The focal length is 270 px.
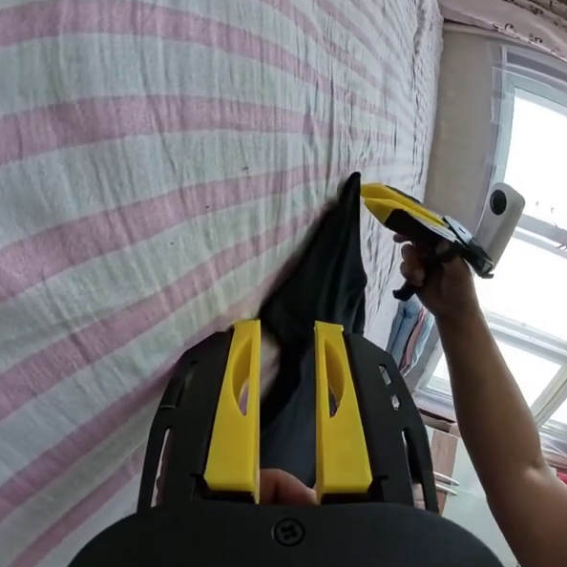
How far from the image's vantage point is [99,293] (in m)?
0.102

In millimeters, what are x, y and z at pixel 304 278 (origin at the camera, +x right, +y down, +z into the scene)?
(23, -6, 296)

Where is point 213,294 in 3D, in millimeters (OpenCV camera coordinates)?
(-47, 6, 175)

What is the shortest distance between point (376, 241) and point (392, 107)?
0.299 metres

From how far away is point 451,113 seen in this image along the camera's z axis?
59.25 inches

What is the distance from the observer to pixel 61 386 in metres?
0.089

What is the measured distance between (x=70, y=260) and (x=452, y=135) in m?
2.265

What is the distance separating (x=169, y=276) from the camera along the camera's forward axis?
0.447 feet

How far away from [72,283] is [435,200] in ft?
7.514

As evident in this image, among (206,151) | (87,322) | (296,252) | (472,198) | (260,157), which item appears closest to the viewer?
(87,322)

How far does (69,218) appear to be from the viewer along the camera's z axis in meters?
0.083

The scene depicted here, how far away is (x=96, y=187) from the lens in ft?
0.295

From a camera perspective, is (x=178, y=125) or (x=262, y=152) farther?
(x=262, y=152)

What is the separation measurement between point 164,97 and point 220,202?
69 millimetres

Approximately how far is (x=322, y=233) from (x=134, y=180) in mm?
231

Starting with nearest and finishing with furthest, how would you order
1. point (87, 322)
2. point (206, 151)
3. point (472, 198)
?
point (87, 322) < point (206, 151) < point (472, 198)

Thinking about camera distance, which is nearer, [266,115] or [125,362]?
[125,362]

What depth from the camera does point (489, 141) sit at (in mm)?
1507

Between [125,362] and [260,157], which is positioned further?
[260,157]

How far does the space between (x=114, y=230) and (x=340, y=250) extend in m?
0.306

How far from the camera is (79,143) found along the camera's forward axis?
0.251 feet

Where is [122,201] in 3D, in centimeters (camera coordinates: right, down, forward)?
(-6.8, -3.7, 10.2)

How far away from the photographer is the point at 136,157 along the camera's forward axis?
101 mm
